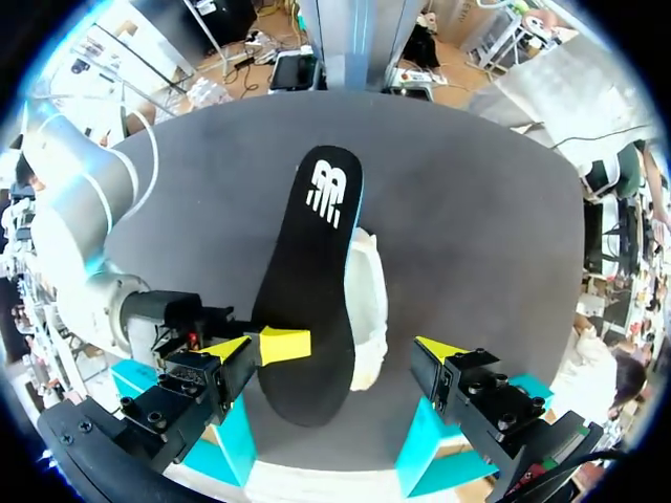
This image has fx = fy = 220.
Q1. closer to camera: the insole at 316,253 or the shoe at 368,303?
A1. insole

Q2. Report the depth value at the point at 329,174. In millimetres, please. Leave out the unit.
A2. 179

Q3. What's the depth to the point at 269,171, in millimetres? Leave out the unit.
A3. 382

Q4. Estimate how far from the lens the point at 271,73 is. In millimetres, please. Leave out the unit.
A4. 1087

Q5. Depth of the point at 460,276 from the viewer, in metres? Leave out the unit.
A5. 0.379

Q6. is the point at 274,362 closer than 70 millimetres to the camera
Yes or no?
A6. no

